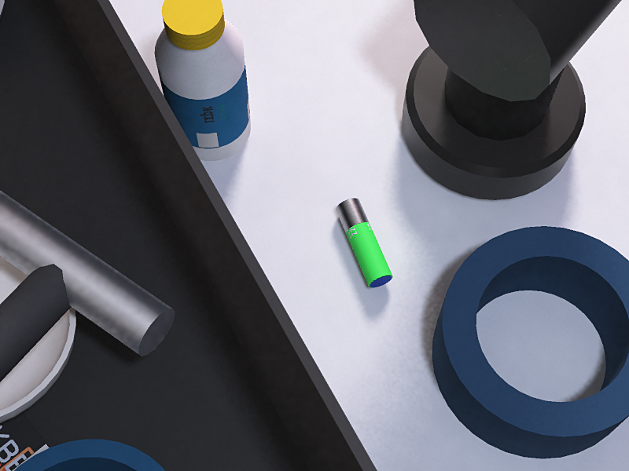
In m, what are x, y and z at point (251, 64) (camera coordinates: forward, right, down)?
(0.637, -0.038, -0.103)

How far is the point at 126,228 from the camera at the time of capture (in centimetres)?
58.8

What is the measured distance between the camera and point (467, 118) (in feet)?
1.87

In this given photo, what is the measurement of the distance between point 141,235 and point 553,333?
0.760 feet

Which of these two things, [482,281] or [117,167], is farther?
[117,167]

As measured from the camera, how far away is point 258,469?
0.53 m

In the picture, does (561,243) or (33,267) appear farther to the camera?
(561,243)

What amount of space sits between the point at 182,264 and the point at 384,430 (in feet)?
0.47

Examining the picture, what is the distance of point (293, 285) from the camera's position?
22.74 inches

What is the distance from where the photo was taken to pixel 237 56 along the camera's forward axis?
21.30 inches

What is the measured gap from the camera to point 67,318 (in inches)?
21.14

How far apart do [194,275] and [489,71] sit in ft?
0.64

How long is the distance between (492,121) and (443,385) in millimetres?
142

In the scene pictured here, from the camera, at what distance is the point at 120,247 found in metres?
0.58

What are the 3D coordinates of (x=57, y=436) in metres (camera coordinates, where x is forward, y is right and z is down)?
(0.540, -0.132, 0.103)

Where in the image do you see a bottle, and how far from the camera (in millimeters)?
[204,76], 533 millimeters

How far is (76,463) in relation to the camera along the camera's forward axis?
19.93 inches

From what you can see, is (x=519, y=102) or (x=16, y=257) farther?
(x=519, y=102)
